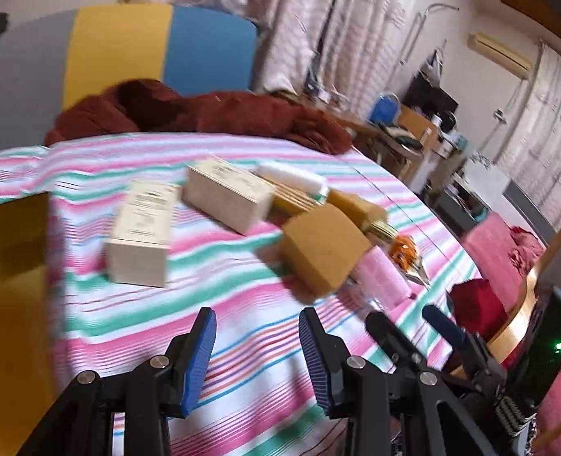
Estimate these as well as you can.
point 233,430 distance from lens (inches): 5.0
farther target (point 203,284, point 391,407): point 203,284
point 241,78 observed depth (inches): 36.3
point 60,188 distance from viewpoint (inches): 8.6
